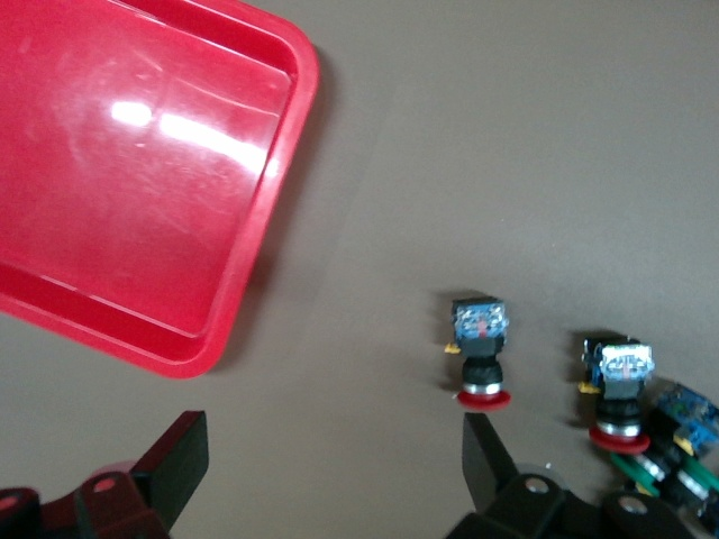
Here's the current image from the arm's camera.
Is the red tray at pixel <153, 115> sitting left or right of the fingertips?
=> I'd say left.
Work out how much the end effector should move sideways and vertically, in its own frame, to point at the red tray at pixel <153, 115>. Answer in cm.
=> Move 14.6 centimeters left and 16.6 centimeters up.
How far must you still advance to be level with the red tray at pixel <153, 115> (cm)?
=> I'd say 17.2 centimeters.
